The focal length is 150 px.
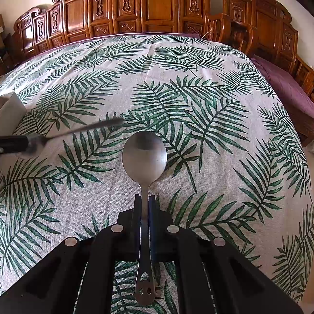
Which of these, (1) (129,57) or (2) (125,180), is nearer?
(2) (125,180)

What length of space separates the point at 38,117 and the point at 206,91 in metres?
0.284

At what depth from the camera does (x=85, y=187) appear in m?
0.133

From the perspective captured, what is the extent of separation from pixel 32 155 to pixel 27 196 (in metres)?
0.053

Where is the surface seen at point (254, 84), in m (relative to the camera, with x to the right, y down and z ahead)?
(0.224, -0.165, 0.253)

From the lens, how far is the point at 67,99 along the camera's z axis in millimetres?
207

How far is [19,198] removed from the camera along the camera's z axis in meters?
0.119

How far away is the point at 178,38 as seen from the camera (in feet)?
1.214

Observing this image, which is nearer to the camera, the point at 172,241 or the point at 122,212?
the point at 172,241

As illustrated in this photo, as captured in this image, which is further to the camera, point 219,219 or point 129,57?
point 129,57

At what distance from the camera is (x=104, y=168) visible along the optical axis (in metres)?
0.145

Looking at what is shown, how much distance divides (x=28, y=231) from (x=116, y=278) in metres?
0.111

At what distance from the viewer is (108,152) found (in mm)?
154

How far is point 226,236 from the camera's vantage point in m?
0.112

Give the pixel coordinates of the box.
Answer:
[4,112]

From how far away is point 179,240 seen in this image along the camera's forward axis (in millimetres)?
68

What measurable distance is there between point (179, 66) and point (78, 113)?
0.208 metres

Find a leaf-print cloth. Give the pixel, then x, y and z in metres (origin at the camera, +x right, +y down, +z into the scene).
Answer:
[194,120], at (0.047, -0.046, 0.180)

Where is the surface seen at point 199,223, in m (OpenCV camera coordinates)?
(0.039, 0.059, 0.119)
